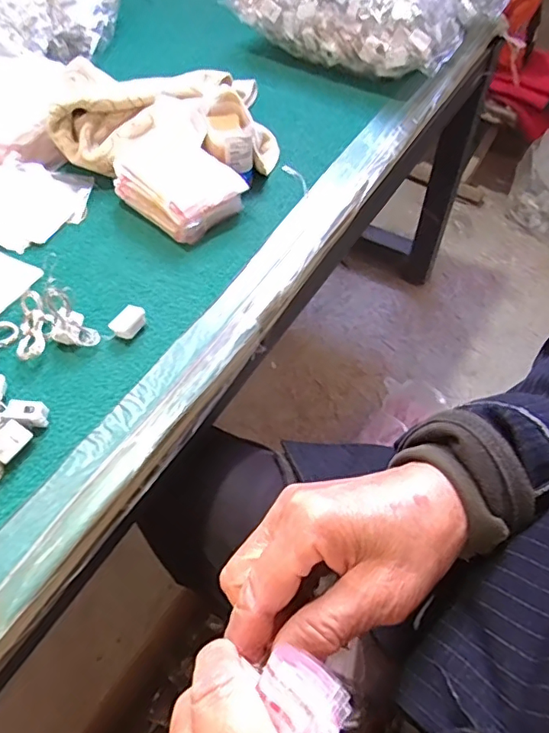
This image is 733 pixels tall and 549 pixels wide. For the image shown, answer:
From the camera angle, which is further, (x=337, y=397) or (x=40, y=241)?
(x=337, y=397)

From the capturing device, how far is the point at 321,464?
0.494 metres

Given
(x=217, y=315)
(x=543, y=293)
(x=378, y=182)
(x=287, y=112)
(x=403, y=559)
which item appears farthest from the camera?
(x=543, y=293)

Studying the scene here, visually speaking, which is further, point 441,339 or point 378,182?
point 441,339

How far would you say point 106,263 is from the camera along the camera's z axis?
1.665 ft

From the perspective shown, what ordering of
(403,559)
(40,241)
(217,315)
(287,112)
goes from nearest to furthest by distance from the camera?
1. (403,559)
2. (217,315)
3. (40,241)
4. (287,112)

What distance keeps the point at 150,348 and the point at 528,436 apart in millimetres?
302

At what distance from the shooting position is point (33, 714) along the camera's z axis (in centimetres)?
77.0

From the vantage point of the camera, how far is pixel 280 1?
2.282ft

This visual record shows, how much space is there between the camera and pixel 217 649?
0.213m

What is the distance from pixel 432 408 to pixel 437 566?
778mm

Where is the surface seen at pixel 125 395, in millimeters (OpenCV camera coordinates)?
(-117, 22, 423)

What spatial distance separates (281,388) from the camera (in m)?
1.111

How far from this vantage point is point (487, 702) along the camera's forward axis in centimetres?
21.0

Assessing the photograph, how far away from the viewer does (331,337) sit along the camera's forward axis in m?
1.187

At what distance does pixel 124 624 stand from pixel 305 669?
0.756m

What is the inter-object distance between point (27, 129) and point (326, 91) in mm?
378

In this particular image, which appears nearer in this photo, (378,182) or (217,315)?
(217,315)

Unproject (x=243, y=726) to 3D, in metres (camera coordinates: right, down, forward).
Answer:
(-0.011, 0.122, 0.183)

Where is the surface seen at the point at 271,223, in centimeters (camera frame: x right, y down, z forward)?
(-0.3, -14.7, 54.7)

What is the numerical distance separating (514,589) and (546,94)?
1400 millimetres

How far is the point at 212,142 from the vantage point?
20.93 inches

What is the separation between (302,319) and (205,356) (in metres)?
0.812
